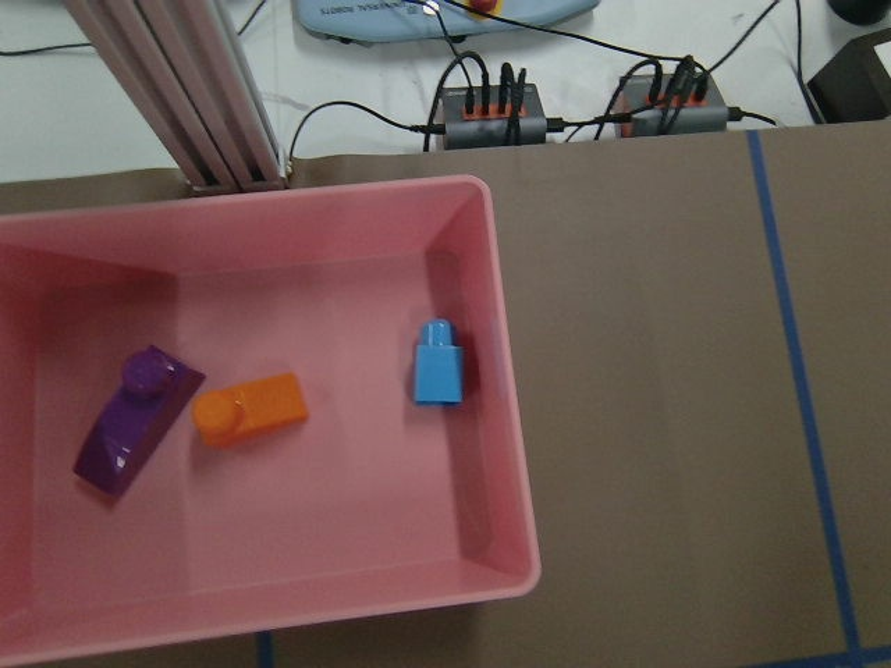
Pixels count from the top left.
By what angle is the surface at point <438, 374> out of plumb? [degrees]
89

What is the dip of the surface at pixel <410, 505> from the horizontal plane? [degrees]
1

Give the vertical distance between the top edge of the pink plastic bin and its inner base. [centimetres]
9.7

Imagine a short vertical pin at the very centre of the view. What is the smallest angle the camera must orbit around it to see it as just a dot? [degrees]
13

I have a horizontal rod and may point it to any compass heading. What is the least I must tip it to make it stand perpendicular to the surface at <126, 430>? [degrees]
80

